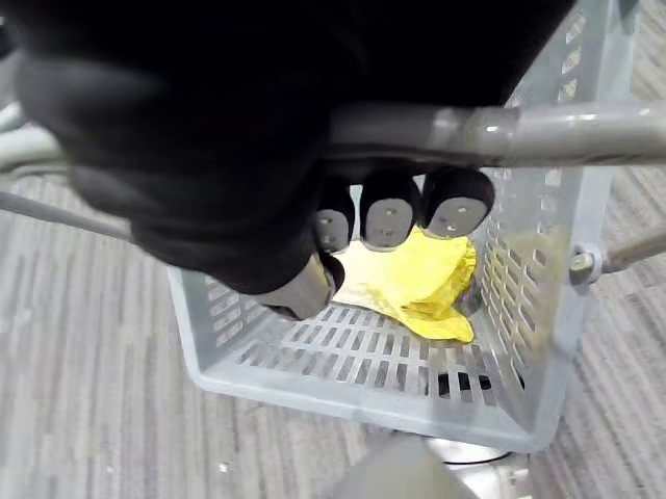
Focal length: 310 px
<question>Pixel x=588, y=163: less than 6 in from camera?
A. No
B. Yes</question>
<answer>B. Yes</answer>
<question>Pixel x=427, y=414 is less than 4.9 in from camera, true?
A. No
B. Yes</question>
<answer>A. No</answer>
<question>Is pixel x=351, y=159 nearer the camera than pixel x=603, y=185, or is it the reverse?
A. pixel x=603, y=185
B. pixel x=351, y=159</question>
<answer>B. pixel x=351, y=159</answer>
